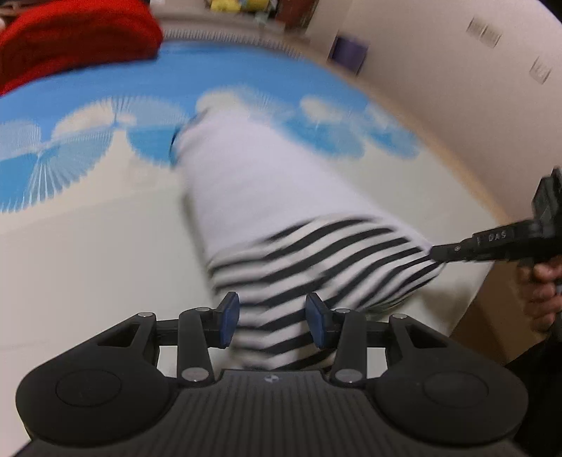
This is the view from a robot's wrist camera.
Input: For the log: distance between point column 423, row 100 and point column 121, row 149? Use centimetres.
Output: around 131.9 cm
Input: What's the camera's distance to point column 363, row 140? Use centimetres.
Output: around 61.7 cm
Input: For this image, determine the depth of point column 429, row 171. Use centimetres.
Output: around 64.3 cm
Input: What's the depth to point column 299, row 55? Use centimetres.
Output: around 114.6 cm
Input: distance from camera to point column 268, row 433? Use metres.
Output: around 0.041 m
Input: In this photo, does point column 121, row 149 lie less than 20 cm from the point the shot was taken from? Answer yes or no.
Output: no
